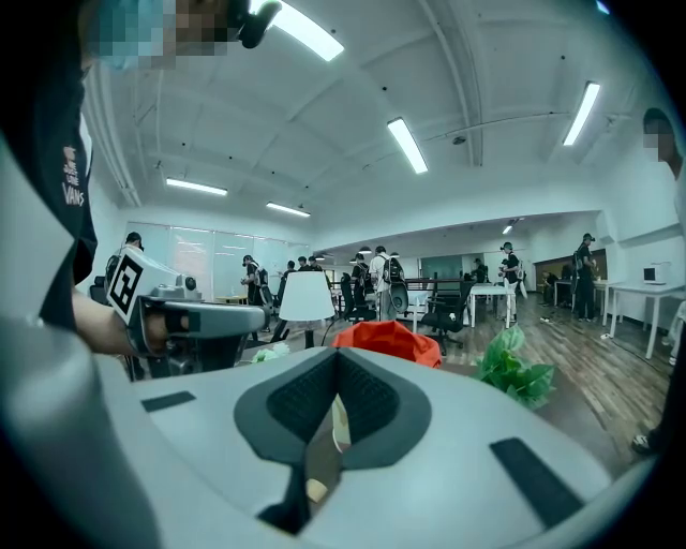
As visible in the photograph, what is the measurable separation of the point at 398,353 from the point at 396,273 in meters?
2.085

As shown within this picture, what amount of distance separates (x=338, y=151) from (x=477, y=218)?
324.4cm

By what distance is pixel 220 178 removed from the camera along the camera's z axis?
3160 mm

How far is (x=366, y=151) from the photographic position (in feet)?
9.792

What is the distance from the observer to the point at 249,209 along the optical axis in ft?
13.900

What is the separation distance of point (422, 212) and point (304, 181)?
3151mm

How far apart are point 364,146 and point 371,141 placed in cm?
20.1

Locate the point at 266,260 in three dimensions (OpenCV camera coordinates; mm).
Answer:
(-2247, -299, 4564)

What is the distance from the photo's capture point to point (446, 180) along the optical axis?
117.34 inches

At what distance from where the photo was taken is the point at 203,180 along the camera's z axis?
9.882ft

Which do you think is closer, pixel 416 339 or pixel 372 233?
pixel 416 339

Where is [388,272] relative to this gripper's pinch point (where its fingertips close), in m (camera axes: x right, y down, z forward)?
(0.683, -0.012, 2.155)

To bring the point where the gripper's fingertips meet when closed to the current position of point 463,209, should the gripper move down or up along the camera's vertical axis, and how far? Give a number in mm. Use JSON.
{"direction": "up", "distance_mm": 1337}

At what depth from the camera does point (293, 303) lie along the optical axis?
0.558 m

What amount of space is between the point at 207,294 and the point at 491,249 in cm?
786.4

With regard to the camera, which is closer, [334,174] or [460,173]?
[460,173]

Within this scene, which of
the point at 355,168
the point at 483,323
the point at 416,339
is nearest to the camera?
the point at 416,339

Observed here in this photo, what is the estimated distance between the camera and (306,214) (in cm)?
443.4

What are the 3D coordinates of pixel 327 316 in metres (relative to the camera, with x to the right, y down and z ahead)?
(-0.050, 0.168, 0.562)

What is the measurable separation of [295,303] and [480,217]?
3842 millimetres

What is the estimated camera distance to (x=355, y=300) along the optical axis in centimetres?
301.0

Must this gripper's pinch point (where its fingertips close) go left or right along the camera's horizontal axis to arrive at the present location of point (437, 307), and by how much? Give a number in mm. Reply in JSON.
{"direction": "right", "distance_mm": 1313}

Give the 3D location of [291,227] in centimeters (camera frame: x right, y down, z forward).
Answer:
(-170.0, -142.2, 520.7)

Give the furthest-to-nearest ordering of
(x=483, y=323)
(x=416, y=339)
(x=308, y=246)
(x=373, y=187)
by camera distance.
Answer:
(x=308, y=246) → (x=373, y=187) → (x=483, y=323) → (x=416, y=339)

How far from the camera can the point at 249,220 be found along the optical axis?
4245 millimetres

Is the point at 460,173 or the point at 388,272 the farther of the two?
the point at 460,173

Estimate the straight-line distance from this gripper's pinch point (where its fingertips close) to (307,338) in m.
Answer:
0.565
